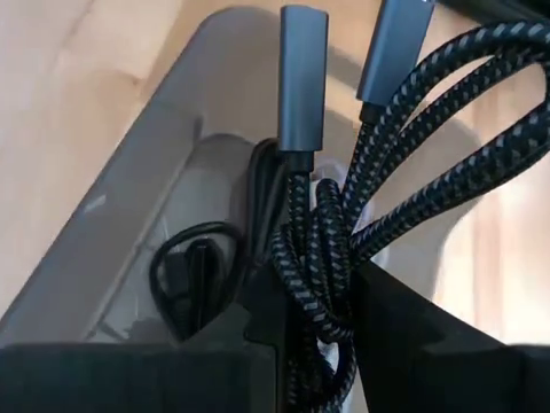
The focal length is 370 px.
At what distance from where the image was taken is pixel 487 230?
0.26m

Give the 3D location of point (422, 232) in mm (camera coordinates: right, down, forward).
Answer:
(95, 17, 237)

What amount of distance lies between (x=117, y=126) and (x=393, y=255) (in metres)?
0.18

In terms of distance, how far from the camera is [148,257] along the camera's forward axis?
184mm

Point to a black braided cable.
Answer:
(417, 150)

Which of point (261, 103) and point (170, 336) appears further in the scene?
point (261, 103)

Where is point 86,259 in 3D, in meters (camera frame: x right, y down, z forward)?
(-0.089, 0.025, 0.177)

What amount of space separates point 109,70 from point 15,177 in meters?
0.08

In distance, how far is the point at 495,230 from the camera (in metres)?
0.26

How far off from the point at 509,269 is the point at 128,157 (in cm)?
25.3

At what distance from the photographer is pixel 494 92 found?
31.1 centimetres

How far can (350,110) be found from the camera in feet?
0.84

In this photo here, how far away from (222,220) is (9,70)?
0.14 metres

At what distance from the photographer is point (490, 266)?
0.24 metres

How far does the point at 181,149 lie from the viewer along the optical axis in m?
0.21

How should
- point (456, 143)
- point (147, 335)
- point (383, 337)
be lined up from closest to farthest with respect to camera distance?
point (383, 337)
point (147, 335)
point (456, 143)

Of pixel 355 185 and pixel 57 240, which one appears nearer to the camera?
pixel 355 185

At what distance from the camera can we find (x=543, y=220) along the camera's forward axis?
275mm
